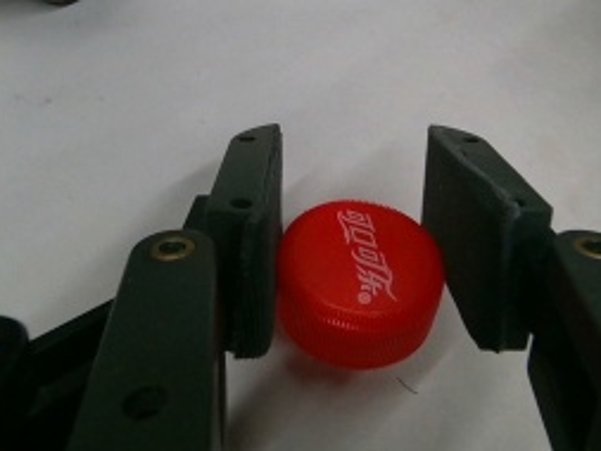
Could a parallel gripper set to 0.05 m close around the red cap?
yes

